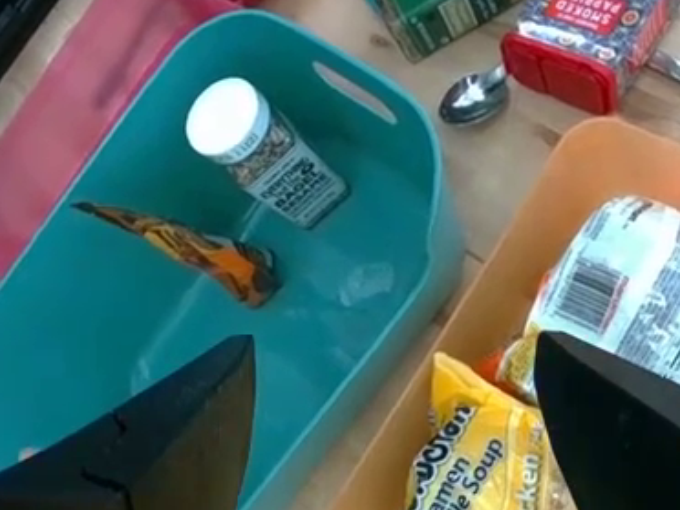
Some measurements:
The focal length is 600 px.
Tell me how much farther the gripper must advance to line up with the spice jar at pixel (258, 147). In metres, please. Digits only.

0.214

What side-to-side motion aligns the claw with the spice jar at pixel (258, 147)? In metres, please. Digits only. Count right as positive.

-0.059

